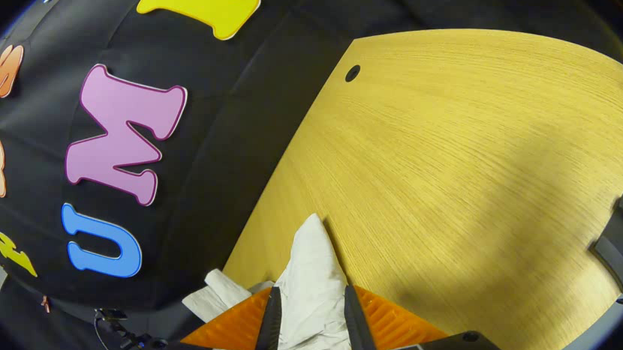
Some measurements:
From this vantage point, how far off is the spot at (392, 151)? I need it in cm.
32.9
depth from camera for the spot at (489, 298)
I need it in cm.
13.4
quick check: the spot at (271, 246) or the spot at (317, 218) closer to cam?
spot at (317, 218)
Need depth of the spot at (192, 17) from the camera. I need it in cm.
42.6
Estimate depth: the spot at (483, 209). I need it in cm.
18.1
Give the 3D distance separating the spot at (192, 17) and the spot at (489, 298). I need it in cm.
78.5
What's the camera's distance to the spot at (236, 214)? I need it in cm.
73.5
